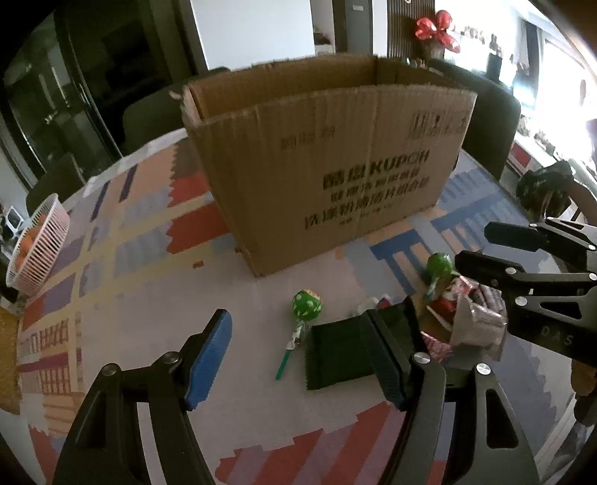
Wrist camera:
Estimate depth: the dark green packet near (338,351).
(A) 628 mm
(B) 154 mm
(C) 311 mm
Answer:
B
Camera-wise, the patterned tablecloth near (131,269) or the cardboard box near (328,168), which is closer?
(A) the cardboard box
(B) the patterned tablecloth
Answer:
A
Now find how far the point at (325,108) is from the dark green packet near (338,351).
(A) 156 mm
(B) 84 mm
Answer:
A
